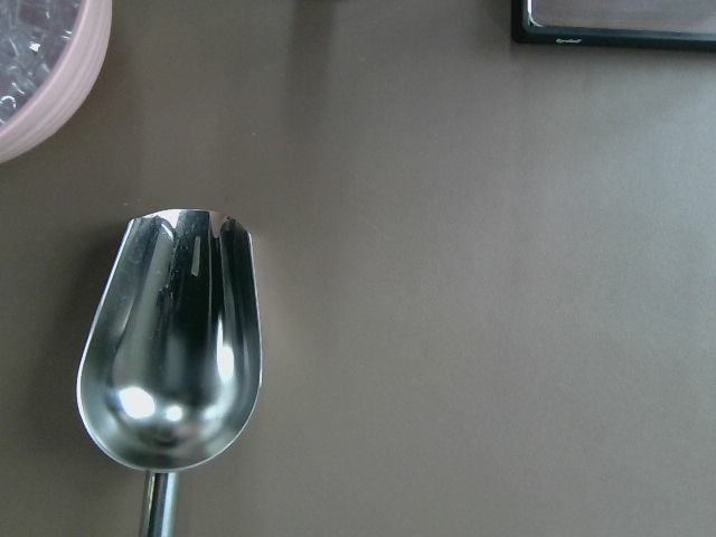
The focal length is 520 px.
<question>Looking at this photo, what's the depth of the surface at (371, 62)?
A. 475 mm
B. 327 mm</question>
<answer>B.</answer>
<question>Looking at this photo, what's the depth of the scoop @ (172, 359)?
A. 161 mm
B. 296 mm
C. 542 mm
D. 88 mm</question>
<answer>B.</answer>
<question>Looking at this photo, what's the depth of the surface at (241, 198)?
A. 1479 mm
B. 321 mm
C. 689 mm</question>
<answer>B.</answer>
